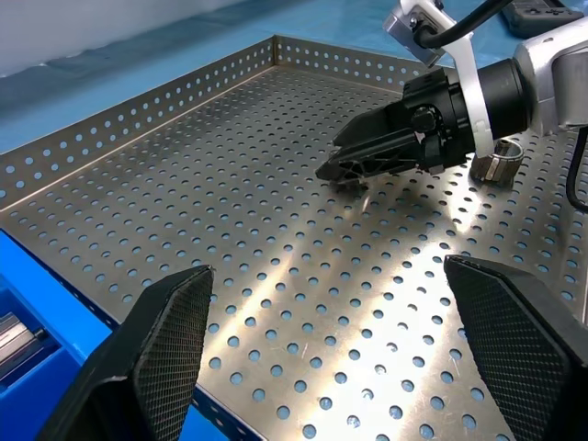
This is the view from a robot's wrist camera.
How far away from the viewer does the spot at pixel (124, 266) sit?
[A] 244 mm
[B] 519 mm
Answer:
A
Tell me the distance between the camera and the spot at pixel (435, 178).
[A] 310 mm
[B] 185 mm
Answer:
A
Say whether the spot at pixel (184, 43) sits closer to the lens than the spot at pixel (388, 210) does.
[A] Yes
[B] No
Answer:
B
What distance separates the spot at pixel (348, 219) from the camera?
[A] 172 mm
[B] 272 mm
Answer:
B
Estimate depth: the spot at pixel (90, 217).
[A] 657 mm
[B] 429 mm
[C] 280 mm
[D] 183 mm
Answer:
C
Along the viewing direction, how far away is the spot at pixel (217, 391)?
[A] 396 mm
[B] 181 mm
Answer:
B
